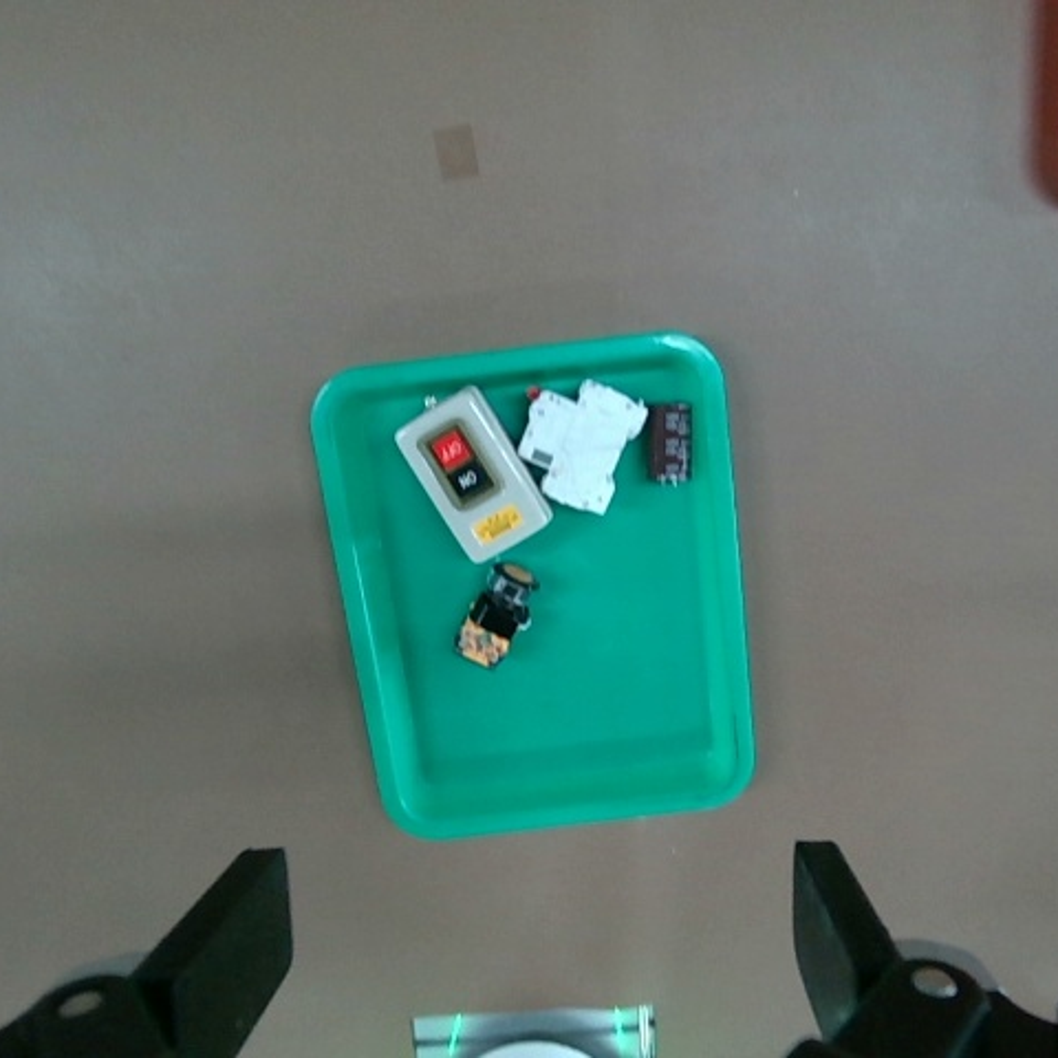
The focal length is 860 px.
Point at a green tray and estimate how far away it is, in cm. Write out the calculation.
Pixel: (574, 748)
Endpoints: (511, 348), (566, 823)
Span in the image = sqrt((566 - 511)^2 + (823 - 348)^2) = 478 px
True span ≈ 33.1 cm
Distance = focal length * true span / span in the image = 860 * 33.1 / 478 = 59.6 cm
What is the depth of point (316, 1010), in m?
0.674
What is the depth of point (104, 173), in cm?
52.5
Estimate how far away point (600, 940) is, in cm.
66.6
